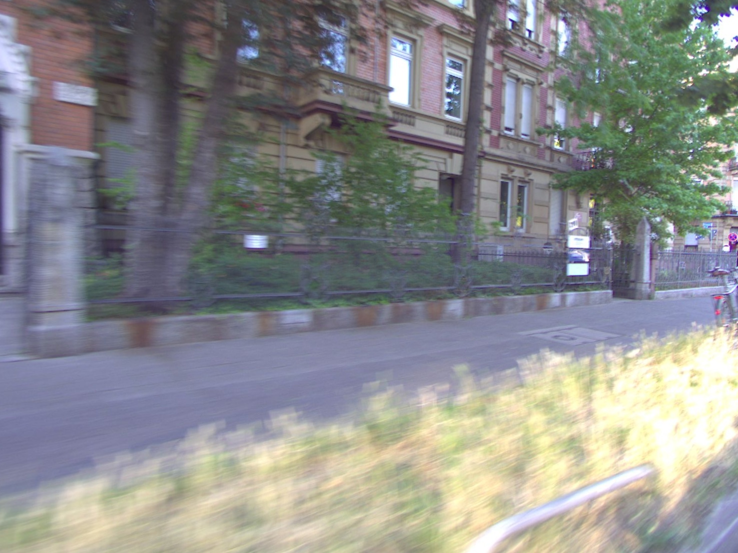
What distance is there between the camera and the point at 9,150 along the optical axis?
862cm

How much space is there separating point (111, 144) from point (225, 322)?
6776 mm

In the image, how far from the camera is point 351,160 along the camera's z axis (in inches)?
345

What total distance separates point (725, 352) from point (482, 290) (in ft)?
12.6

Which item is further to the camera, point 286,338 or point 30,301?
point 286,338

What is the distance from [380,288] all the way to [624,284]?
26.8ft

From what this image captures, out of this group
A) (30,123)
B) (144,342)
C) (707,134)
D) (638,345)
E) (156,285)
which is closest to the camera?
(144,342)

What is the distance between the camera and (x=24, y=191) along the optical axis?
862 cm

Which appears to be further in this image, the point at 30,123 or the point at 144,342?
the point at 30,123

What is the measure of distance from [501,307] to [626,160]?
9.50 metres

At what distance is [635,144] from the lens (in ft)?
50.7

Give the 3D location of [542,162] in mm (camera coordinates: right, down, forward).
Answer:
(6608, -4206, 18535)

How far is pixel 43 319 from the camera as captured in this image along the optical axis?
16.0 feet

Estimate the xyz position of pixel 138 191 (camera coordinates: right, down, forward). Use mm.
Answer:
(-2512, -899, 5550)

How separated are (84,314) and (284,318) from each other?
85.6 inches

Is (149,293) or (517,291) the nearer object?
(149,293)

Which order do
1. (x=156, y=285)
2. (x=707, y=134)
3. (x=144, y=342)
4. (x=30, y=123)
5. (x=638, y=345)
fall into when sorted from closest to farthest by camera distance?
1. (x=144, y=342)
2. (x=156, y=285)
3. (x=638, y=345)
4. (x=30, y=123)
5. (x=707, y=134)

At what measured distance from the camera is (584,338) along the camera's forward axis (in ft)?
22.3

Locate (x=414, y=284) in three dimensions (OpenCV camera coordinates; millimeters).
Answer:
(721, 126, 7868)

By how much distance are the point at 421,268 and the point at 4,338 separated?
6039mm

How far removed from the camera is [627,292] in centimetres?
1302

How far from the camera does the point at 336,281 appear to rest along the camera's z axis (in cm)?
744

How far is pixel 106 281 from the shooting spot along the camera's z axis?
6083mm
